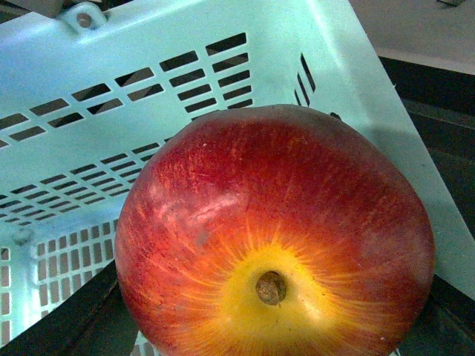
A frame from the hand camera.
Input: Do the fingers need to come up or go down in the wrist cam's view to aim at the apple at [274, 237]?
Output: Go up.
